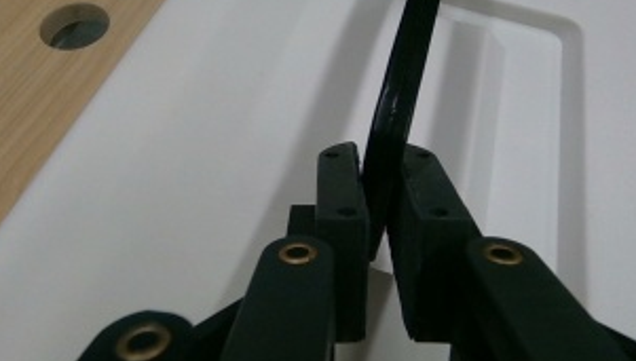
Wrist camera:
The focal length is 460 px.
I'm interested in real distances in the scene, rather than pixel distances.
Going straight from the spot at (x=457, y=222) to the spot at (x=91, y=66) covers 32 centimeters.
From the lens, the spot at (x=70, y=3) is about 35 centimeters away.
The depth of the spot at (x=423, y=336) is 8 centimeters.
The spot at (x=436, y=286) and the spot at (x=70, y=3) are 38 centimeters apart.
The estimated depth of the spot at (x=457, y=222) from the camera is 8 centimeters.
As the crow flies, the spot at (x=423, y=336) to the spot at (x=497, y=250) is 2 centimeters.
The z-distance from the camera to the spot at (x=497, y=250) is 7 centimeters.
